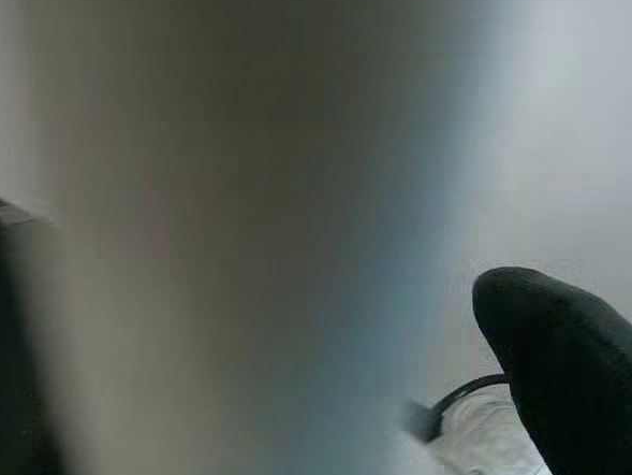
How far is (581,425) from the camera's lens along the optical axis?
0.227 ft

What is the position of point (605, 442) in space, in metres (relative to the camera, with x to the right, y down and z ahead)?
(0.043, 0.030, 0.065)

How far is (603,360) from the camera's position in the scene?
0.07 m

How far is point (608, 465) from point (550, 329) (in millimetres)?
21

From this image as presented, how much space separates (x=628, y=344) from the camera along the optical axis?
0.219 ft

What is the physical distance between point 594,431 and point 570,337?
14mm

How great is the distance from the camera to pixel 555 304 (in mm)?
76

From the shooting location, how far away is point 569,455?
71 millimetres

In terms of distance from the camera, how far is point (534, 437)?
3.10 inches

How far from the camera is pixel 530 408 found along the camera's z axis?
0.08 meters

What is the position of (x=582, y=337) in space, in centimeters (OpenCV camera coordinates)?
(4.3, 1.6, 7.0)

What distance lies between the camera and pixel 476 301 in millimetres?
99

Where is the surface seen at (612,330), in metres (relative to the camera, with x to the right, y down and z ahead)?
(0.047, 0.015, 0.069)

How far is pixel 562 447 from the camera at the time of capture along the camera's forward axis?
0.237 ft
